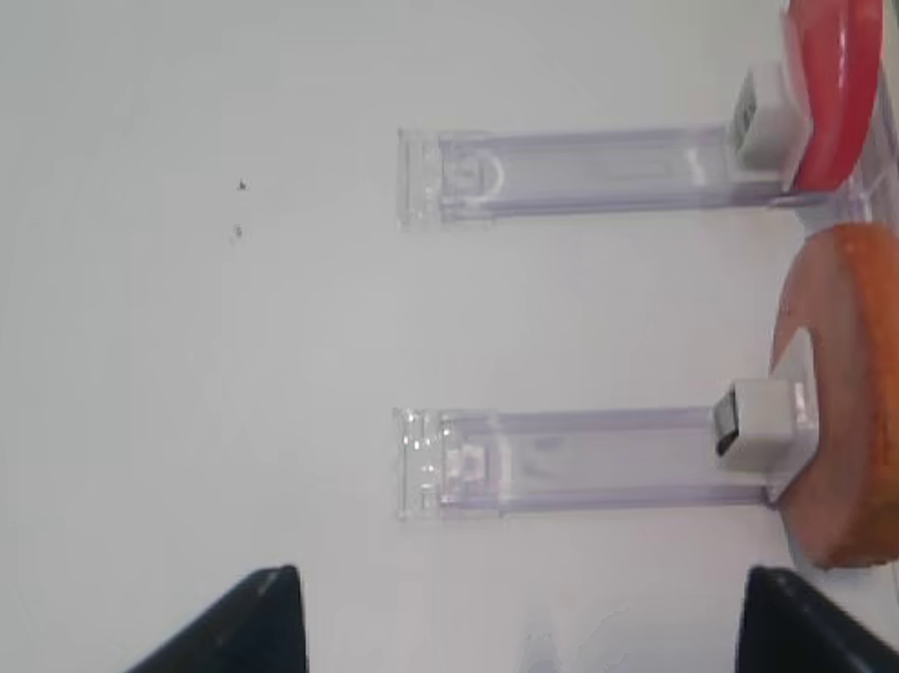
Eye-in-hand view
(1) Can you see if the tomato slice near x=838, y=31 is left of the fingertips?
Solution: nope
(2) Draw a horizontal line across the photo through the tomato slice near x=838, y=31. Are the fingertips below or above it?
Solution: below
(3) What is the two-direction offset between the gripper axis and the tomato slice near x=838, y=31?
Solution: right: 9.9 centimeters and up: 7.4 centimeters
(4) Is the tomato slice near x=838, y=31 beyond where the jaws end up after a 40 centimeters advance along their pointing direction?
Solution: nope
